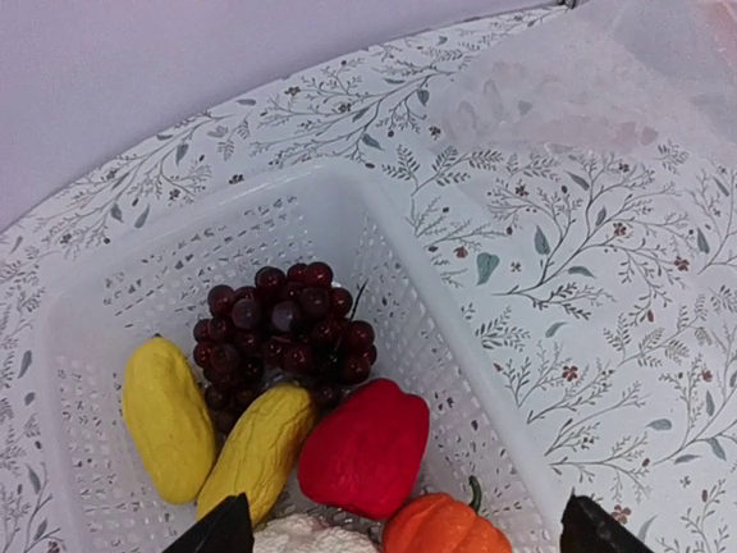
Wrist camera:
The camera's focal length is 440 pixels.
In the left-right direction, how far is the pepper seen at (360, 464) from the fingers, in inches? Roughly is fine. Number only. Count right as positive.
Answer: -1
Depth reading at the white lattice basket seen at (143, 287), in inches? Roughly is fine. Number only.
Answer: 11
Q: lateral offset of the white lattice basket from the end effector's fingertips. Answer in inches. Roughly is fine. Number only. Use signs: + is right.
Answer: -7
How far should the end effector advance along its axis to be level with the pepper seen at (360, 464), in inches? Roughly is fine. Number only.
Answer: 4
